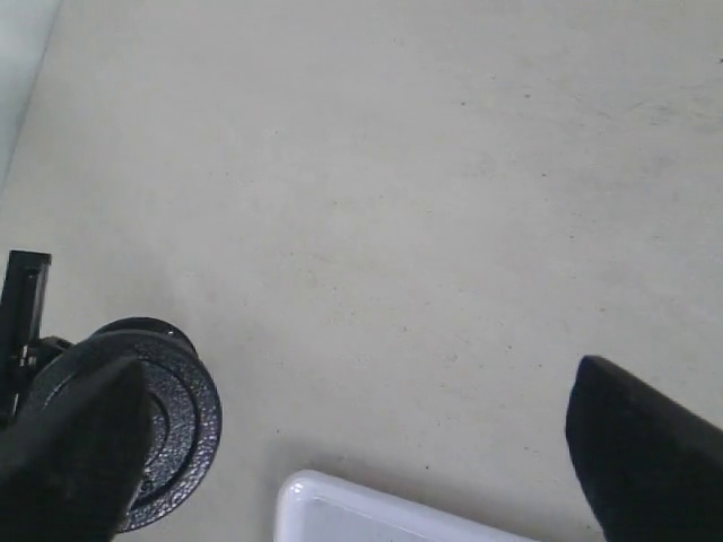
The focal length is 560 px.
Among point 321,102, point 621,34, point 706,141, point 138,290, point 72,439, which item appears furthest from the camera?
point 138,290

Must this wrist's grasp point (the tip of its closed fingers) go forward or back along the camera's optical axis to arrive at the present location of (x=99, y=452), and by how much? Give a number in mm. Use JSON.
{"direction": "back", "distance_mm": 19}

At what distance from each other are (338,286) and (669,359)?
8.21 inches

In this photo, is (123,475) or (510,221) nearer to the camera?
(123,475)

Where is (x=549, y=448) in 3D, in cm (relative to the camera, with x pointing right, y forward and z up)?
(9.7, 28.6, -10.3)

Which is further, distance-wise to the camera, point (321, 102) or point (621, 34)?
point (321, 102)

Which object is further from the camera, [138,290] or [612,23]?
[138,290]

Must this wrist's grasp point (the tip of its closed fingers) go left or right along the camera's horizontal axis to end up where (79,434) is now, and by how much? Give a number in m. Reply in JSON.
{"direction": "left", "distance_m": 0.046}

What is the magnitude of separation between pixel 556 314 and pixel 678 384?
63 millimetres

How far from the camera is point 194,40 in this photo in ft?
1.838

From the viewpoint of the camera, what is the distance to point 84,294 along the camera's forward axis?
62.5cm

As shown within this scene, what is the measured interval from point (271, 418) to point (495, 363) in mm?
186

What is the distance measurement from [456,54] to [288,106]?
0.155m

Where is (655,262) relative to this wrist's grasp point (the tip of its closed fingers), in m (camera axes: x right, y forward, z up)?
(0.141, 0.147, 0.024)

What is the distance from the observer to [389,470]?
34.5 centimetres

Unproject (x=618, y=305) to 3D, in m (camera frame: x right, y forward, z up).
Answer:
(0.127, 0.275, -0.029)

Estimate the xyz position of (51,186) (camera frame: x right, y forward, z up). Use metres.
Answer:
(-0.396, 0.721, 0.076)

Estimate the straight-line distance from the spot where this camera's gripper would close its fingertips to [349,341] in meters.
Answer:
0.262

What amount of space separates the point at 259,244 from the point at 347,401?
0.498 ft

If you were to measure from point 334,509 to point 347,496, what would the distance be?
21 mm

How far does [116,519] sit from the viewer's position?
110mm

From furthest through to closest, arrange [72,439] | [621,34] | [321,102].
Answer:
[321,102] > [621,34] > [72,439]

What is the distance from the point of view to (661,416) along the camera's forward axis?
0.305ft

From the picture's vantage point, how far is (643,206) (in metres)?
0.274

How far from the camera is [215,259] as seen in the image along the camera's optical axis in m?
0.487

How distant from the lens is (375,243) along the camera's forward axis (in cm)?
37.7

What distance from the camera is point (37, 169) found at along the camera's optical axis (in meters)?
0.756
